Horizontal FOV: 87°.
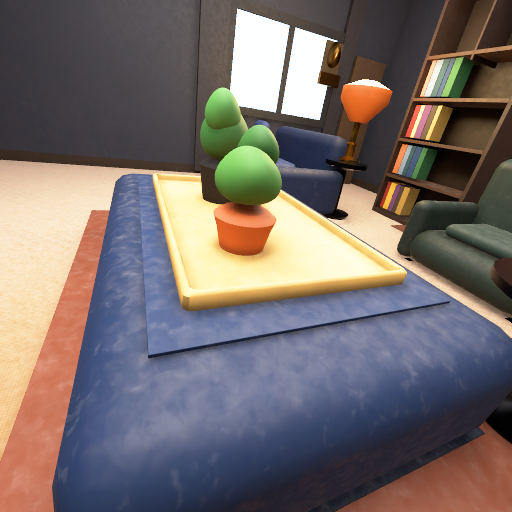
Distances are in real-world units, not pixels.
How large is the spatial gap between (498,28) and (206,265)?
3.394 m

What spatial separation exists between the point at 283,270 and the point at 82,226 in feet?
5.580

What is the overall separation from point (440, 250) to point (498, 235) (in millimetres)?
364

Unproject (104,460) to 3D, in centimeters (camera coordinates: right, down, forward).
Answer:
(-21.5, 29.0, 38.4)

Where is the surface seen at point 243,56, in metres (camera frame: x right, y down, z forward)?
(-0.160, -2.557, 3.462)

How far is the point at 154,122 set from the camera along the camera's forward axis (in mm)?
3467

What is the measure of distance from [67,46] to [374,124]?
172.03 inches

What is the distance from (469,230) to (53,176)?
3.782 m

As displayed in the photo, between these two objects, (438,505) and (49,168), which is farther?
(49,168)

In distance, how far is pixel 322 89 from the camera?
13.218 feet

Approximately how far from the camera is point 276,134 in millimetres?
3726

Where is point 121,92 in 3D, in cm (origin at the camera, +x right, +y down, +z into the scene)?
(-159.4, -193.8, 320.2)

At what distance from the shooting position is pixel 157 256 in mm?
842

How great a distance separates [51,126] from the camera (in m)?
3.117

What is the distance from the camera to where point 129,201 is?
1.286 meters

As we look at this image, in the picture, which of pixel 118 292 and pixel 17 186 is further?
pixel 17 186

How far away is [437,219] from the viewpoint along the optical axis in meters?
2.120

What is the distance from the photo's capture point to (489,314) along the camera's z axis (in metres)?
1.652

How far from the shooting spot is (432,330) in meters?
0.730

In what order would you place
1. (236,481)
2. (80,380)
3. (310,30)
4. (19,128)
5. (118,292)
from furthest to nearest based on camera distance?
(310,30), (19,128), (118,292), (80,380), (236,481)

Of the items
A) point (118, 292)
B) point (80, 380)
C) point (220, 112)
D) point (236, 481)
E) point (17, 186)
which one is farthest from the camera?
point (17, 186)

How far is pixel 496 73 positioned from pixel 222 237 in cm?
332.6

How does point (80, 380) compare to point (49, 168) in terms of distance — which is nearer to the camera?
point (80, 380)
